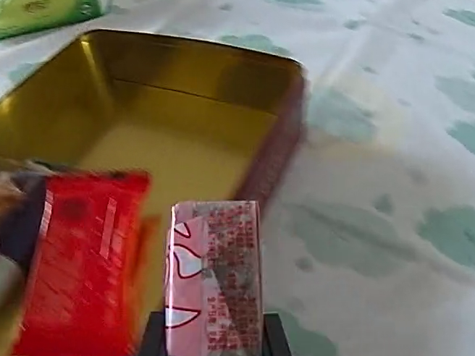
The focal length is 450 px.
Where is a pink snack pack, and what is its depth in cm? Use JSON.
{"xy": [213, 315], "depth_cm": 10.5}
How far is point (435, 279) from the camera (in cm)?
21.2
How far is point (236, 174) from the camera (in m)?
0.27
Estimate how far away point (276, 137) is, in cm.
22.9
